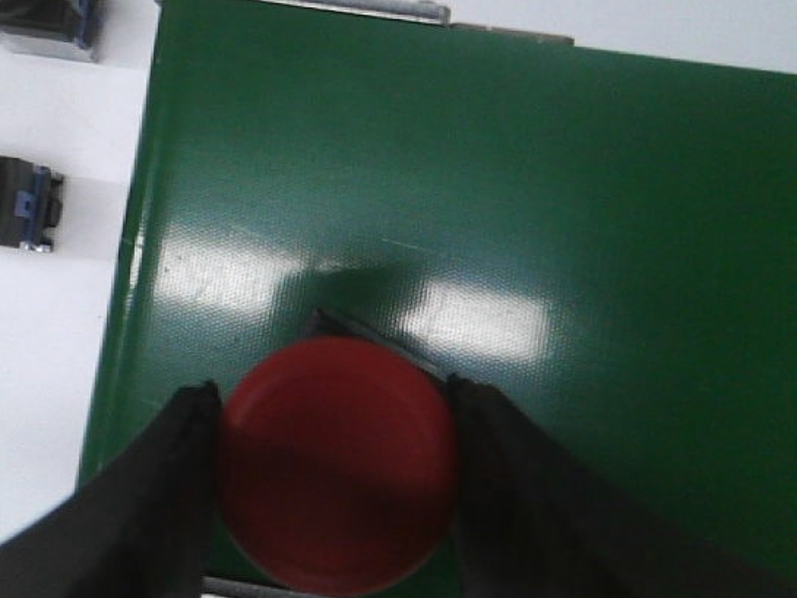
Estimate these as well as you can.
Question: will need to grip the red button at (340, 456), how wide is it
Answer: 3.7 cm

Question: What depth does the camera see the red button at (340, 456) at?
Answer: 11.1 cm

